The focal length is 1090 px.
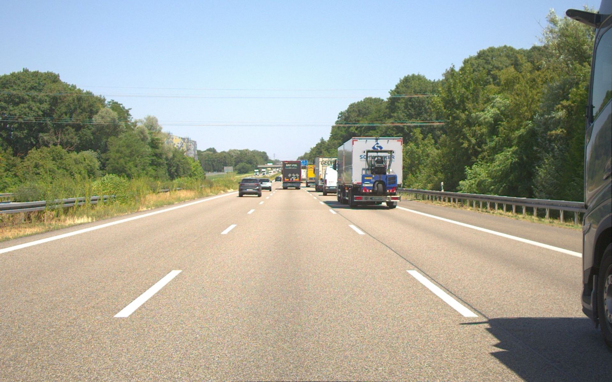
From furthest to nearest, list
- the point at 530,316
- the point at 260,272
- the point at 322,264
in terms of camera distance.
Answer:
the point at 322,264 > the point at 260,272 > the point at 530,316

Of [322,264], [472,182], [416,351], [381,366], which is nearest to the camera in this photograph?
[381,366]

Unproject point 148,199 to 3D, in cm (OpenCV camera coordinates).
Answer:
(-705, 55, 4954)

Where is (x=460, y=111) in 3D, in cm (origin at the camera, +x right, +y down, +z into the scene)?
(1087, -519, 7576)

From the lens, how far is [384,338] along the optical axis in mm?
10489

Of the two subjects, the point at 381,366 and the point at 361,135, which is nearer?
the point at 381,366

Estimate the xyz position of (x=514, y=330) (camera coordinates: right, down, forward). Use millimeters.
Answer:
(2140, 1446, 11074)

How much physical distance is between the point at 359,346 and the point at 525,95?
48.4 m

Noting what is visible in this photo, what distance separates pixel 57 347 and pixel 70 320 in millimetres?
1809

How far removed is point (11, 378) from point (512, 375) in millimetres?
3853

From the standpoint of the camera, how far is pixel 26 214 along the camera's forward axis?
112 ft

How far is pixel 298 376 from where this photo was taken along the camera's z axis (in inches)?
332

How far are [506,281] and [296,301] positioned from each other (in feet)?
14.1

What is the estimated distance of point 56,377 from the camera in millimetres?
8414

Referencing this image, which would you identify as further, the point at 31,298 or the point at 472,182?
the point at 472,182

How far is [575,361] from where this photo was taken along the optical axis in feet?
30.1

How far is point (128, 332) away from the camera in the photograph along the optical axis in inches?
423

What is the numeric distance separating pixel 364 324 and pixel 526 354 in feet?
7.64

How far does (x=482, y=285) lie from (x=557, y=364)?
22.7 ft

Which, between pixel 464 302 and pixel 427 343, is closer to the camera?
pixel 427 343

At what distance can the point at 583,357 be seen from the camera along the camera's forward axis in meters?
9.36

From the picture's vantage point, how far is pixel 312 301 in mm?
13478

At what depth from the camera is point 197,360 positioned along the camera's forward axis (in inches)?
361
